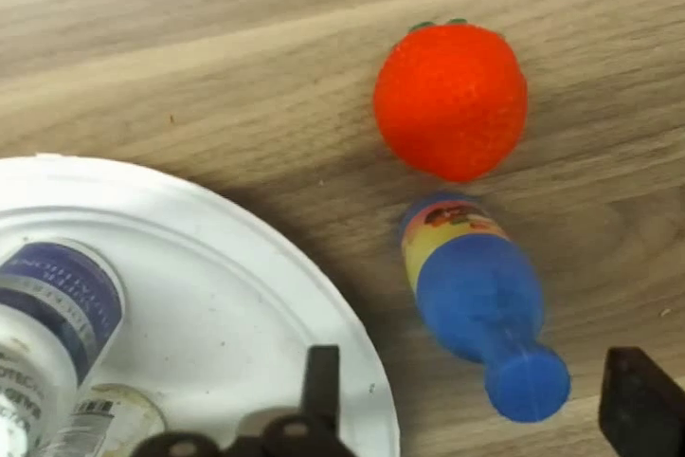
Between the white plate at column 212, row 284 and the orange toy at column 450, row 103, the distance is 4.2 inches.
